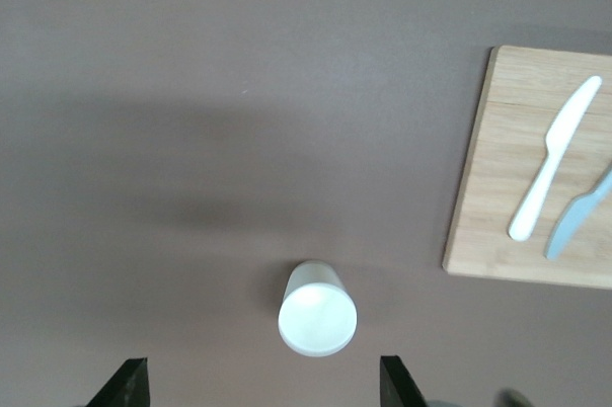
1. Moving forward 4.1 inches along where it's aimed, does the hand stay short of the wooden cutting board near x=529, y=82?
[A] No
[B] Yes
B
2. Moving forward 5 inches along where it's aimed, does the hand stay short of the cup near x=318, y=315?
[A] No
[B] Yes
B
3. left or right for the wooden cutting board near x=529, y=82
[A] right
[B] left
A
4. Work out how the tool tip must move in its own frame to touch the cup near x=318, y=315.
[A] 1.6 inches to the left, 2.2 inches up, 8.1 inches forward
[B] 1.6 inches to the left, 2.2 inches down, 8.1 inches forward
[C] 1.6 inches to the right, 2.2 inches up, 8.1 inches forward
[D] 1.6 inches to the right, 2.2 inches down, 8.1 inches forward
D
